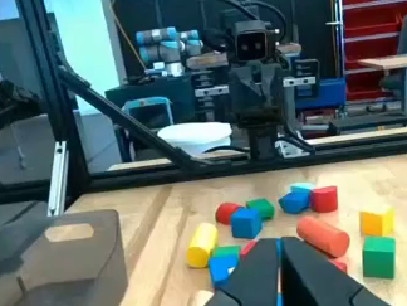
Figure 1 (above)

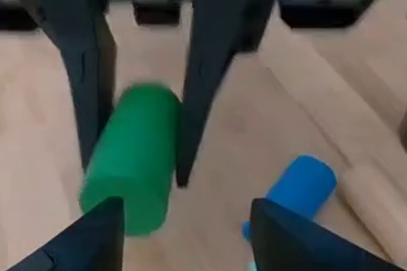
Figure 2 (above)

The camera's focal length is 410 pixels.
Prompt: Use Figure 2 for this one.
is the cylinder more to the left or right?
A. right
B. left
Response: B. left

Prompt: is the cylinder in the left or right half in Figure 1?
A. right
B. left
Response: A. right

